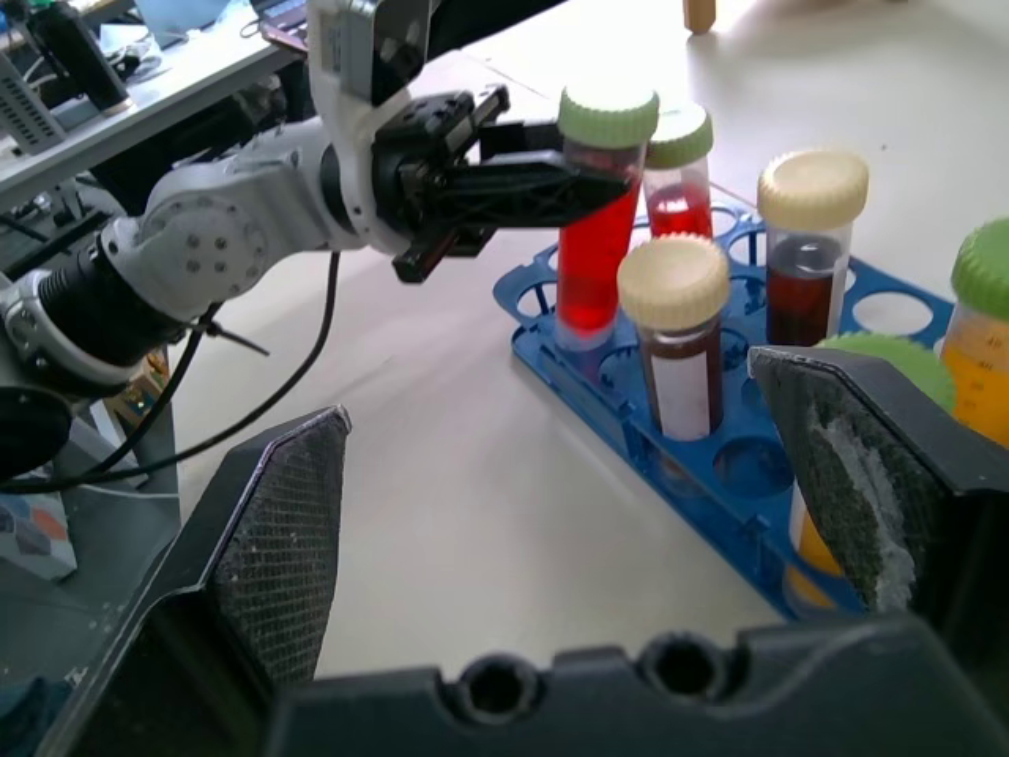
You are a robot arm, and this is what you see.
Depth of the cream cap at <673, 276> from the viewer?
(a) 0.35 metres
(b) 0.19 metres
(b)
Find the true width of the cream cap at <673, 276>.
(a) 0.07 metres
(b) 0.03 metres
(c) 0.02 metres
(b)
